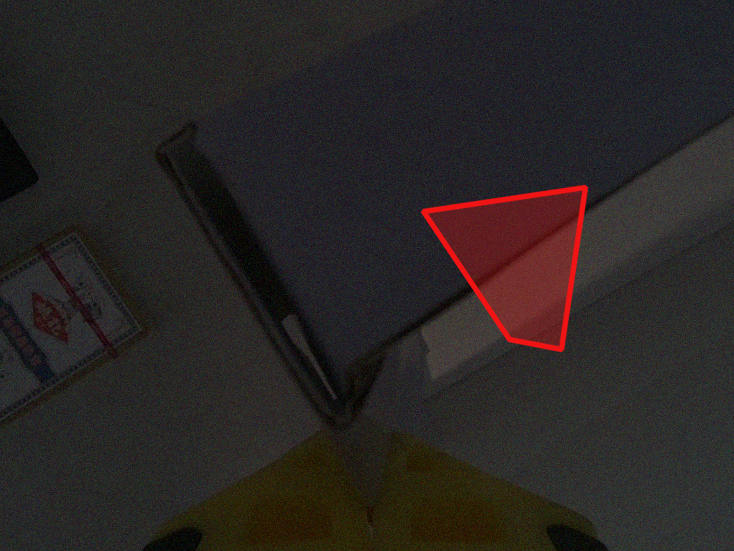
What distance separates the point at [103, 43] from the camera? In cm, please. It's 25.9 centimetres away.
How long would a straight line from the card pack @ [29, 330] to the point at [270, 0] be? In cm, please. roughly 19.4 centimetres
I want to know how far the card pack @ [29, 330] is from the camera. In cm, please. Estimated at 23.5 centimetres.
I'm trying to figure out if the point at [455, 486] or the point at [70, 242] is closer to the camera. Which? The point at [455, 486].
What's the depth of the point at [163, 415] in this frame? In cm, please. Roughly 26.2 centimetres.
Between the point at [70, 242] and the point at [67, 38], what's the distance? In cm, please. roughly 10.1 centimetres
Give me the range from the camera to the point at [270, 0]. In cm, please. The depth is 27.3 centimetres.
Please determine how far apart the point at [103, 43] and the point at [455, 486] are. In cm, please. It comes to 27.1 centimetres.
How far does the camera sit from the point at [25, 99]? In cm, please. Somewhere near 25.2 centimetres.
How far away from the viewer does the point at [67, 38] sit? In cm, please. Roughly 25.6 centimetres.
